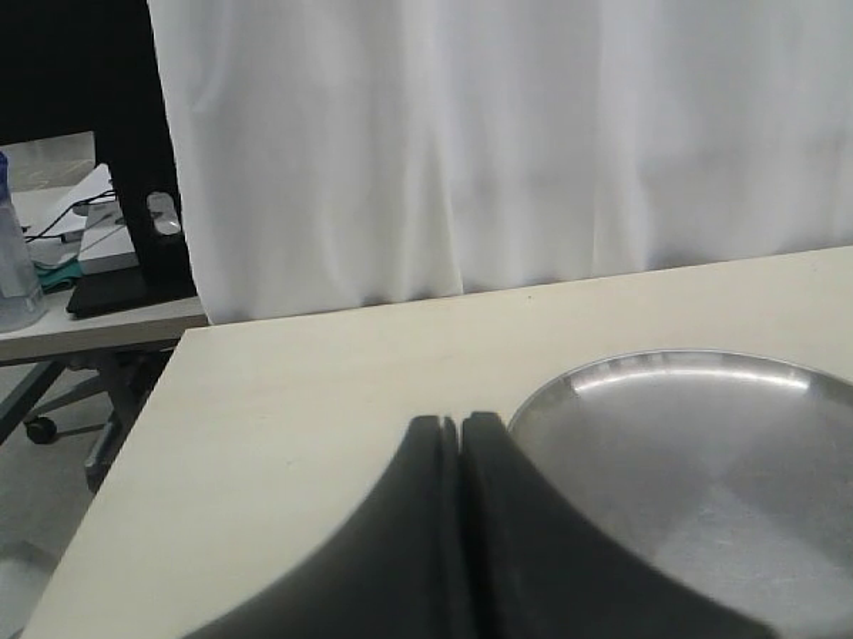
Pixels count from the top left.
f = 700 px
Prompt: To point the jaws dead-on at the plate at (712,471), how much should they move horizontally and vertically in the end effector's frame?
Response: right by 15.4 cm, down by 16.8 cm

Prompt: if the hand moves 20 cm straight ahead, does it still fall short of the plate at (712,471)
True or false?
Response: true

